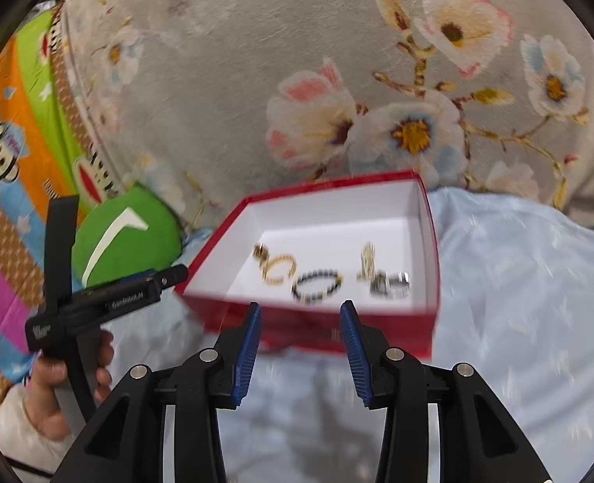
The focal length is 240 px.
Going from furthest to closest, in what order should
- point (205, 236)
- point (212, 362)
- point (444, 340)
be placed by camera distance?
point (205, 236) → point (444, 340) → point (212, 362)

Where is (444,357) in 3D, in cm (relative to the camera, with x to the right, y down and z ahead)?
(15.6, 12.1, 19.9)

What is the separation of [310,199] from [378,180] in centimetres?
12.5

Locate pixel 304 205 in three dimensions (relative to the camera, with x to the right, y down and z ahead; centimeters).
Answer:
(1.3, -6.5, 43.5)

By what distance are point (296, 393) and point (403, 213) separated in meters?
0.316

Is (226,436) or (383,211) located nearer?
(226,436)

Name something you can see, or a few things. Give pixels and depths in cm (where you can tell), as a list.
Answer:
- gold ring bracelet (280,270)
- colourful cartoon fabric (18,143)
- red box (311,331): 22.5 cm
- pearl strand (368,261)
- black bead bracelet (317,286)

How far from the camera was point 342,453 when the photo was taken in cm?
15.0

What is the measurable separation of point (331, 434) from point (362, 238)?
29.2cm

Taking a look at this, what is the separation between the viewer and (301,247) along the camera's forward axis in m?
0.426

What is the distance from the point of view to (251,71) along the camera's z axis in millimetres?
324

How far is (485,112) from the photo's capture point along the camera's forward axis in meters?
0.254

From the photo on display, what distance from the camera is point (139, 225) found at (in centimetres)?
53.9

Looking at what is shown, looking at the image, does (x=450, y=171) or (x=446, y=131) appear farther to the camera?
(x=450, y=171)

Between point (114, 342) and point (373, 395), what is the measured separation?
20.60 inches

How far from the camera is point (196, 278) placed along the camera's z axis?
0.345 m

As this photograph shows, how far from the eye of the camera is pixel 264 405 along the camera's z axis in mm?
217

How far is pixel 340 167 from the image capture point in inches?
16.83
